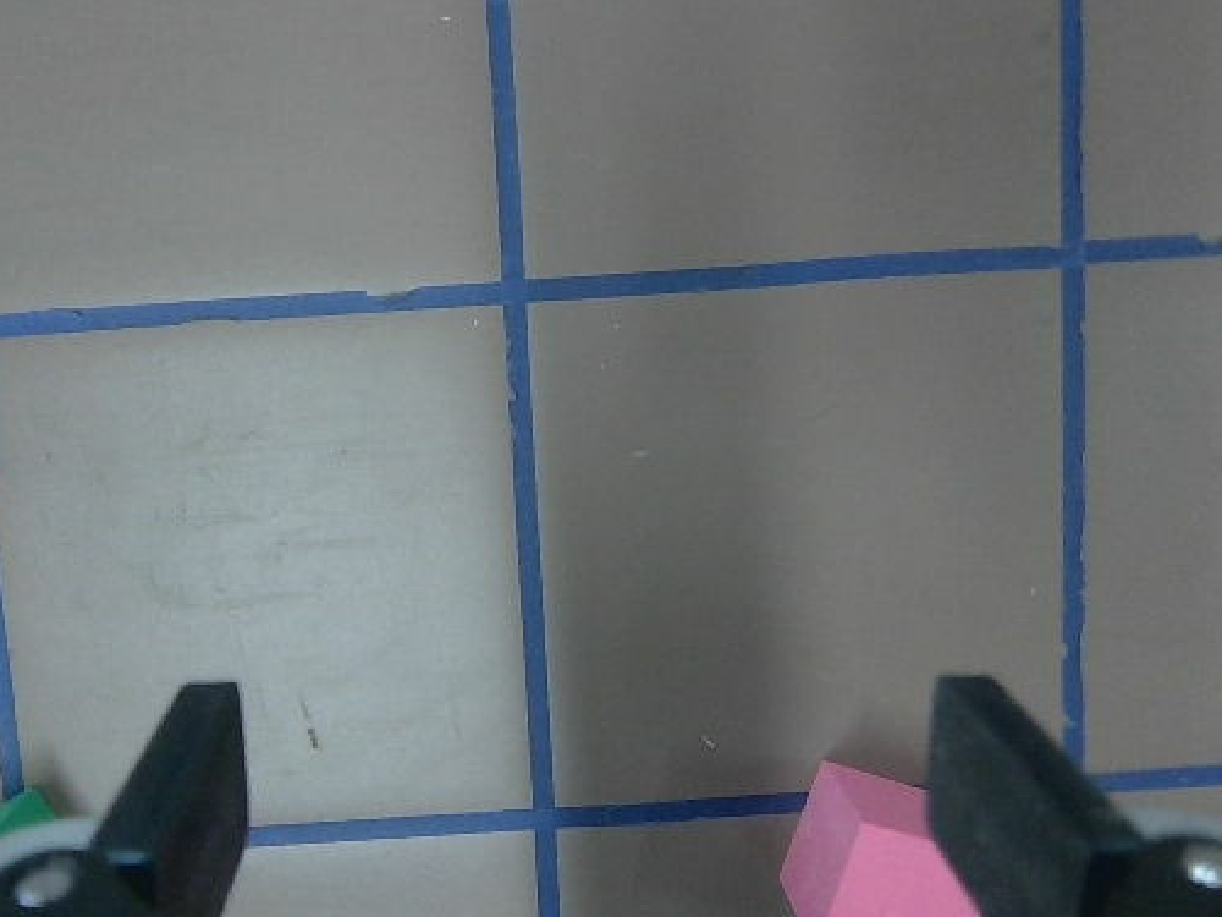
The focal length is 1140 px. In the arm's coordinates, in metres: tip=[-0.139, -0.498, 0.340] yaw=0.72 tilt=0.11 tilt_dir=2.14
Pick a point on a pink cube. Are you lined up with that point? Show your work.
Pink cube: at (883, 905)
Going straight down, the gripper lands at: (536, 440)
Error right in the picture ≈ 0.136 m
Error up in the picture ≈ -0.182 m
Picture right, in the arm's axes = (cos(yaw), sin(yaw)) = (cos(0.72), sin(0.72)) = (0.752, 0.659)
Picture up, in the arm's axes = (-sin(yaw), cos(yaw)) = (-0.659, 0.752)
Move = error right × picture right + error up × picture up = 0.136 × (0.752, 0.659) + (-0.182) × (-0.659, 0.752) = (0.222, -0.047) m
Goal = tip + move = (-0.139, -0.498) + (0.222, -0.047) = (0.083, -0.545) m
Distance to move = √(0.222² + (-0.047)²) = 0.227 m
Lined up (within 0.02 m)? 0.227 ≥ 0.02, so no
